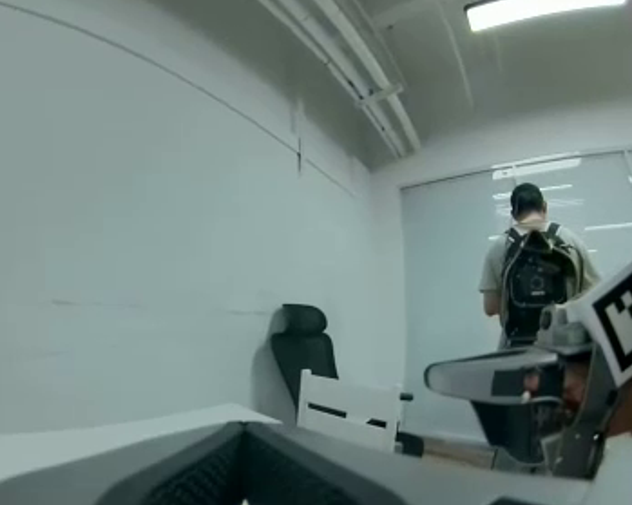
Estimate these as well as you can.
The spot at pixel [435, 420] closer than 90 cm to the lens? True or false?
false

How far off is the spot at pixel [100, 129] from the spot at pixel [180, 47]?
approx. 688 mm

